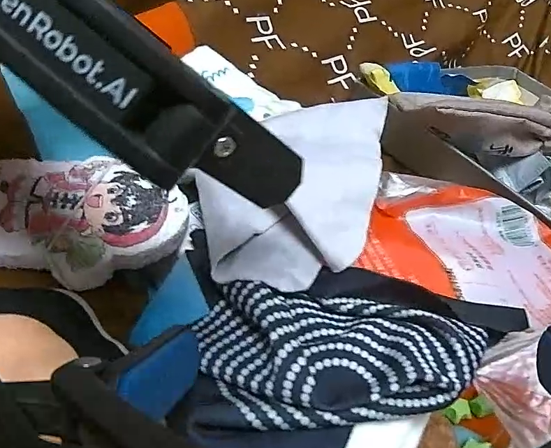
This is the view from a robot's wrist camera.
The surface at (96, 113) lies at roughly 4.3 in from the camera.
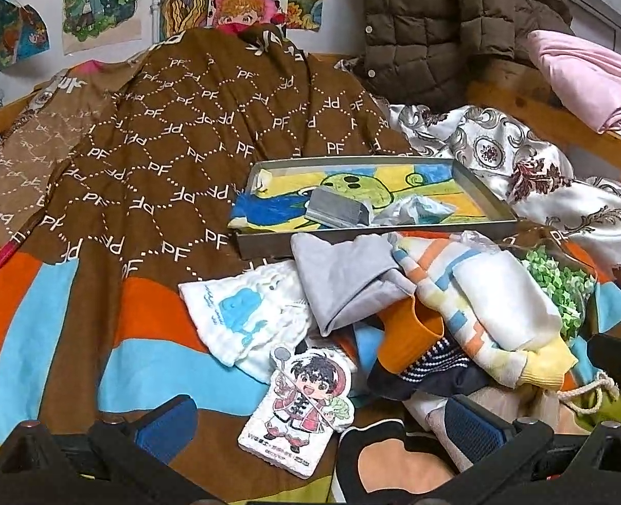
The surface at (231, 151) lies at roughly 26.1 in from the camera.
